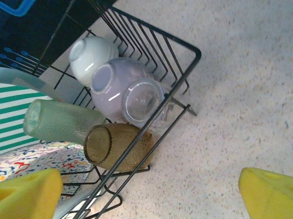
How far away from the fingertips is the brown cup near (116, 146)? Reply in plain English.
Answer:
Estimated at 13.0 cm.
